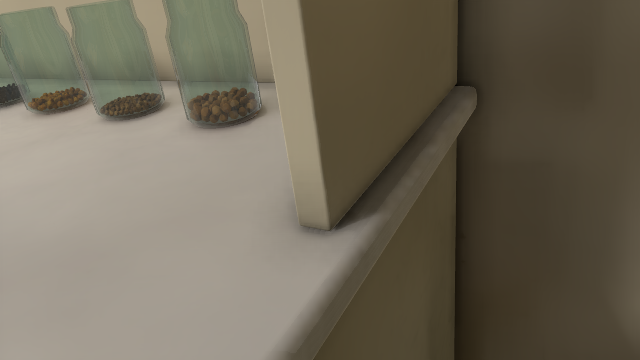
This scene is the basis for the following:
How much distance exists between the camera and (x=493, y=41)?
1.369ft

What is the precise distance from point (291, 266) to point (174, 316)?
0.055 m

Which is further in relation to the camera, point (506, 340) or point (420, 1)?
point (506, 340)

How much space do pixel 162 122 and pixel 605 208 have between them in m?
0.434

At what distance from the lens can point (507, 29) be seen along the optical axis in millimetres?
408

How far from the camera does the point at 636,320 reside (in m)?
0.472

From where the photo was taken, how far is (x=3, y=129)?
1.621 ft

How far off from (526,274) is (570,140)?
0.165 meters

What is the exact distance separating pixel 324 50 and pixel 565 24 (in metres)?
0.281

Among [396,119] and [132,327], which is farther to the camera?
[396,119]

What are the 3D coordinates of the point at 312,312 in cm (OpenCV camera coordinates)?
(-0.3, 5.4, 18.7)

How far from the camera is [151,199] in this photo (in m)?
0.295

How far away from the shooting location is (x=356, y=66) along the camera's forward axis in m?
0.238

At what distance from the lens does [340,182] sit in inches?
9.32

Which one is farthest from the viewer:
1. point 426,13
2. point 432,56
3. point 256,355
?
point 432,56

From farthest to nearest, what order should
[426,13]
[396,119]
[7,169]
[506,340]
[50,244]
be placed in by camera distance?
[506,340] > [7,169] > [426,13] > [396,119] > [50,244]

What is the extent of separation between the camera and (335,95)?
0.221 m

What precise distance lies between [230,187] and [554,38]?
0.305 metres

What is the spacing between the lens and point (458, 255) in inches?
21.25

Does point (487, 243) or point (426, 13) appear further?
point (487, 243)

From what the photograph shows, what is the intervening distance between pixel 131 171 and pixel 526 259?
1.346ft

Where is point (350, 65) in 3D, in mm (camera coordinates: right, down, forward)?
(15, -58, 231)

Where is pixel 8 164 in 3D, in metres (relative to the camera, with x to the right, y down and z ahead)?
(-0.266, -0.013, 0.390)
